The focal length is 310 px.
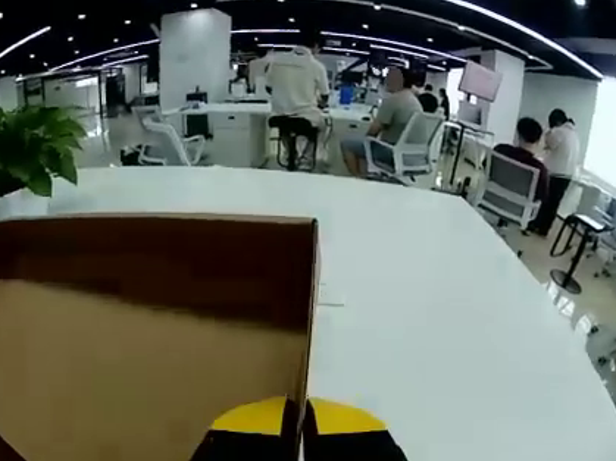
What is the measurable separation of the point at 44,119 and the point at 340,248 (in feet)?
2.190

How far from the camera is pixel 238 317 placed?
154 millimetres

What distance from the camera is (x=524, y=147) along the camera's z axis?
1.903 metres

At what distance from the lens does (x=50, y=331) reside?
0.139 meters

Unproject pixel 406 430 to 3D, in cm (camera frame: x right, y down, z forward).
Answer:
(10.3, 19.7, 25.2)

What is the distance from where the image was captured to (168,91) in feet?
14.834

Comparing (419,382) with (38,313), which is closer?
(38,313)

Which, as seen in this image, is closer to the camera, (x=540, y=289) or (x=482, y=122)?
(x=540, y=289)

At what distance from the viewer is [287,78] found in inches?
89.33

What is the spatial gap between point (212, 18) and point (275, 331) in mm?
5667

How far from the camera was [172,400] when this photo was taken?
12.3 cm

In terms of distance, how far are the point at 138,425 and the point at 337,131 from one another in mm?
2932

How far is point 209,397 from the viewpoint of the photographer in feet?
0.416

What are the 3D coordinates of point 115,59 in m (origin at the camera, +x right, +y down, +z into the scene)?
(-3.579, -3.444, 4.457)

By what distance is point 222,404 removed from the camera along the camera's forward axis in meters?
0.125

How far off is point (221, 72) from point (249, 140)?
2674mm

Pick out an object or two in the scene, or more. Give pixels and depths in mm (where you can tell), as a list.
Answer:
- shoe box (115,358): 134 mm
- potted plant (19,150)

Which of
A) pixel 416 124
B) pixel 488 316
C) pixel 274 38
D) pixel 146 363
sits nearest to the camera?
pixel 146 363
